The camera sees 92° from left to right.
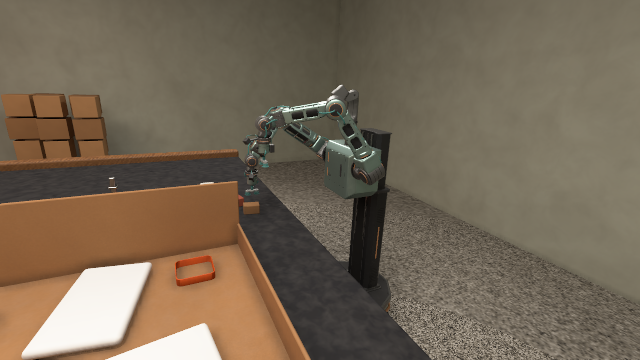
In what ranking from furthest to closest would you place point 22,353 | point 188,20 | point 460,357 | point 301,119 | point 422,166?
point 188,20 → point 422,166 → point 460,357 → point 301,119 → point 22,353

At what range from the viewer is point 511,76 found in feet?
9.782

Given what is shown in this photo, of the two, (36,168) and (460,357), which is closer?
(460,357)

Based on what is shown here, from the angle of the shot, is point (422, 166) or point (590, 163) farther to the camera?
point (422, 166)

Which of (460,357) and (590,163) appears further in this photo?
(590,163)

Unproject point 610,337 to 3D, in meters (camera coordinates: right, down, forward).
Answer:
(1.867, 1.012, 1.978)

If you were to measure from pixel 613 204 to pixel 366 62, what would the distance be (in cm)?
373.6

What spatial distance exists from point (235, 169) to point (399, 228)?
1.887 m

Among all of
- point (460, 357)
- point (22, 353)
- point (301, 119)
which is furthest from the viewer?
point (460, 357)

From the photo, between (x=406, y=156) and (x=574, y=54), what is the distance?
2191 mm

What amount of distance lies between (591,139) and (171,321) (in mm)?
3130

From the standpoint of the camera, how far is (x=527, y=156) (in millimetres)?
2919

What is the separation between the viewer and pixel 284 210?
1758 millimetres

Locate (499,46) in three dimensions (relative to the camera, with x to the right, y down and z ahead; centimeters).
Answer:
(178.4, -132.7, 305.9)

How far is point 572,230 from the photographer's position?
2644mm

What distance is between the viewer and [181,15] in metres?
4.595

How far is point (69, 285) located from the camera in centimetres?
104.3

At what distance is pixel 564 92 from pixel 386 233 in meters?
1.995

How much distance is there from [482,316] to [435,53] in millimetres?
3010

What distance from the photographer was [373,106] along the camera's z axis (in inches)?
197.04

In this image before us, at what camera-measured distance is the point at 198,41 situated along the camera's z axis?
4.787 metres

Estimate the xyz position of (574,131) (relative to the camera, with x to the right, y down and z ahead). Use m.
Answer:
(2.119, -0.404, 2.562)

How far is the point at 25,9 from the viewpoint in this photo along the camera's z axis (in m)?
3.865
